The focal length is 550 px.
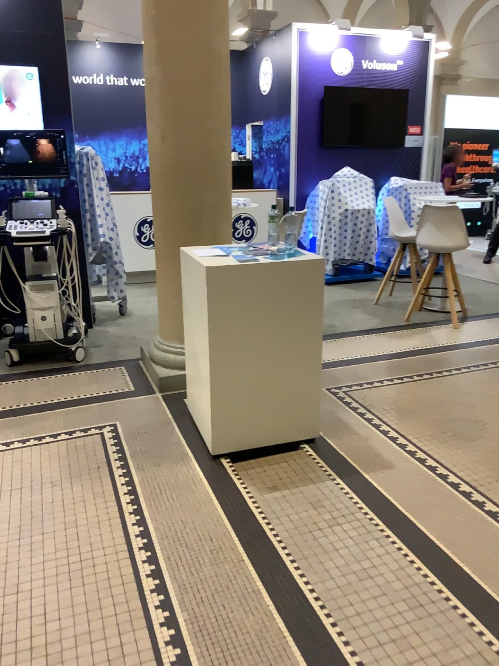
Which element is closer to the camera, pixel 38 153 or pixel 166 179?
pixel 166 179

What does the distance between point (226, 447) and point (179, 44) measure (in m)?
2.29

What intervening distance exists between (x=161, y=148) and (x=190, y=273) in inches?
37.3

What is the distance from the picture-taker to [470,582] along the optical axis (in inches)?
76.7

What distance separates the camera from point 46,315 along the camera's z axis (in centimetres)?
430

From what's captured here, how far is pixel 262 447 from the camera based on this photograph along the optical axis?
288 centimetres

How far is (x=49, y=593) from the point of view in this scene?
1.92 meters

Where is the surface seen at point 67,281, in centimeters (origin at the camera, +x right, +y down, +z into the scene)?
(-135, -33, 413)

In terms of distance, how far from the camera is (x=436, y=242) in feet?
15.9

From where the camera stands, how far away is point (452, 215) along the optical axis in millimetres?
4828

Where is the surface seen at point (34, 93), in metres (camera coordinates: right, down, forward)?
(-1.67, -1.80, 4.30)

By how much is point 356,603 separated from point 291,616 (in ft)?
0.77

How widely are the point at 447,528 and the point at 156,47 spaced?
2896mm

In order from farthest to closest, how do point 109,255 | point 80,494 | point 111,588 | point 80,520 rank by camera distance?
point 109,255, point 80,494, point 80,520, point 111,588

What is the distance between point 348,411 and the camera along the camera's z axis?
10.9ft

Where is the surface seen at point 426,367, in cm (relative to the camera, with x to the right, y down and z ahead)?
(128, 30, 398)

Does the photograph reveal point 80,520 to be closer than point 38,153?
Yes

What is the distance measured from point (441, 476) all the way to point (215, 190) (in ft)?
7.06

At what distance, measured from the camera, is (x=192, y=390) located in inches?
121

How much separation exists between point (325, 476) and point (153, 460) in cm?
85

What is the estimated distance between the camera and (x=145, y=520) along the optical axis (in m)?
2.30

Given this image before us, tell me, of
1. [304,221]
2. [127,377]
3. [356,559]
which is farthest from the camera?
[127,377]

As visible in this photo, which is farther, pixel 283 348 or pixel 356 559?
pixel 283 348
